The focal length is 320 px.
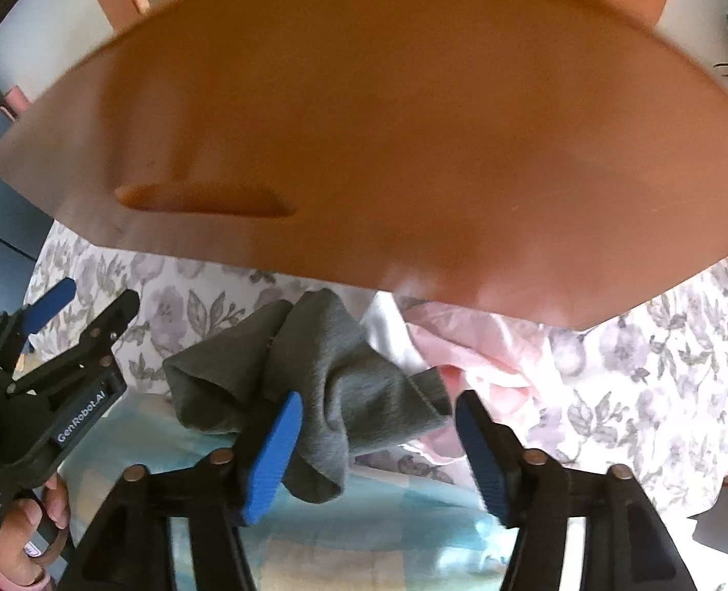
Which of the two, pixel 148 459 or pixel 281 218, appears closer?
pixel 281 218

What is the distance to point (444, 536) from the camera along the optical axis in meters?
0.121

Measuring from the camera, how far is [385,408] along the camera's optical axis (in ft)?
0.518

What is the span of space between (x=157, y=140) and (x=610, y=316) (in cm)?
19.2

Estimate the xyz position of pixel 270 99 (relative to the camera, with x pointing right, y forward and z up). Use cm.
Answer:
(-2.1, 5.7, 4.3)

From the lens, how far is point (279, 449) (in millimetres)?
86

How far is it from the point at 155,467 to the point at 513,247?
20.2 cm

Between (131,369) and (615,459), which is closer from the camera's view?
(615,459)

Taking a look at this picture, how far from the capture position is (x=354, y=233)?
11.1cm

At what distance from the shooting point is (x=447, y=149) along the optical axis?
0.205ft

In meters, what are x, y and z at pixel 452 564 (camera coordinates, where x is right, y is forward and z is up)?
(0.042, 0.106, -0.129)

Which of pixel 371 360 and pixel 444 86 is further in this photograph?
pixel 371 360

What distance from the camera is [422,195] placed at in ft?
0.266

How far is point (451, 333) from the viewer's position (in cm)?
22.7

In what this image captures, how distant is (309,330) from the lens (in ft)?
0.538

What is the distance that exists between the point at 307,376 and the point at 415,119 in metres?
0.118
